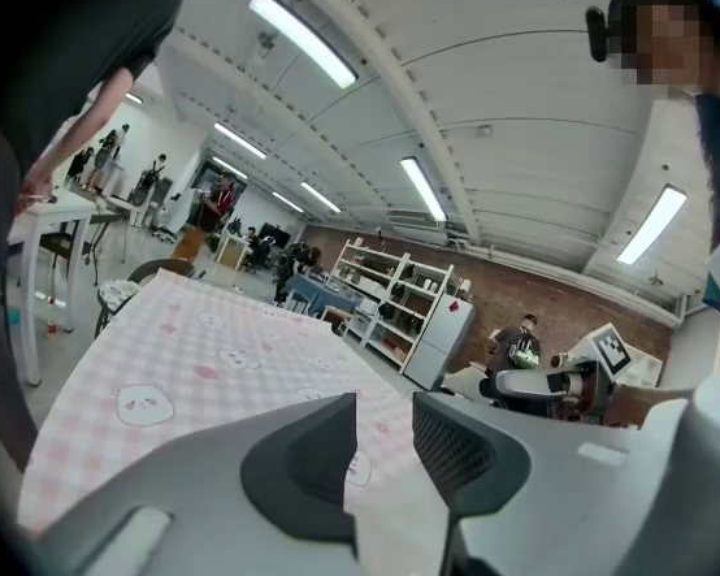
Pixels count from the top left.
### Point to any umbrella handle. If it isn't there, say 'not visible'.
not visible

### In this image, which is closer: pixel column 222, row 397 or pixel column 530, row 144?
Pixel column 222, row 397

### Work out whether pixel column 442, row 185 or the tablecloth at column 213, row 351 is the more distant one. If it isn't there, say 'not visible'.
Pixel column 442, row 185

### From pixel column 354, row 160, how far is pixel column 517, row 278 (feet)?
Around 11.3 feet

